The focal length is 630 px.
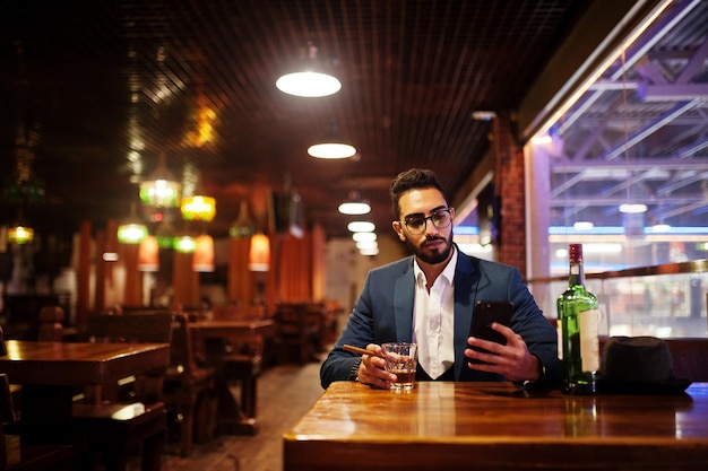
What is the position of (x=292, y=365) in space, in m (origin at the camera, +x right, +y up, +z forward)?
(-1.20, -2.53, 12.32)

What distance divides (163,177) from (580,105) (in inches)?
195

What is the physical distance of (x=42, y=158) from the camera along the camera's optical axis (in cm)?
931

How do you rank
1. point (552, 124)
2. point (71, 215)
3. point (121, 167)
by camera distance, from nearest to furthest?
point (552, 124), point (121, 167), point (71, 215)

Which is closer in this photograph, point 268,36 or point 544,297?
point 268,36

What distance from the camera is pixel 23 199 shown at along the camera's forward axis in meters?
9.59

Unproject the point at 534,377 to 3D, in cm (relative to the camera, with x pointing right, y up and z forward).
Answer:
(47, -37, 165)

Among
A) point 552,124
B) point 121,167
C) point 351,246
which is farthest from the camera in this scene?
point 351,246

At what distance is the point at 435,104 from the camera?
267 inches

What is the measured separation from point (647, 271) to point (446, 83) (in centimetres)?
314

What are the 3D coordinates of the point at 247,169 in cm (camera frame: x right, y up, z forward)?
(-174, 107, 1027)

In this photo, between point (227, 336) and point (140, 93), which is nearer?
point (227, 336)

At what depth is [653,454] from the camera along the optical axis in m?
1.04

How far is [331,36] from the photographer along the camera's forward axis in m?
4.98

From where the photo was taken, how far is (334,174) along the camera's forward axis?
11031mm

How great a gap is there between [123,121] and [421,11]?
426 centimetres

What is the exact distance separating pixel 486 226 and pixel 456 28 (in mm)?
3471

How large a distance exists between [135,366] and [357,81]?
13.1 ft

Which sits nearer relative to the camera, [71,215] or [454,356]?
[454,356]

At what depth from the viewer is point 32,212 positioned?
14977 millimetres

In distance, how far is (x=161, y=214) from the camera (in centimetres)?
1265

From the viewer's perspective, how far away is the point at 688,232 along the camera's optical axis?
317 centimetres

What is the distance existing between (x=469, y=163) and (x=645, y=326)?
634 centimetres
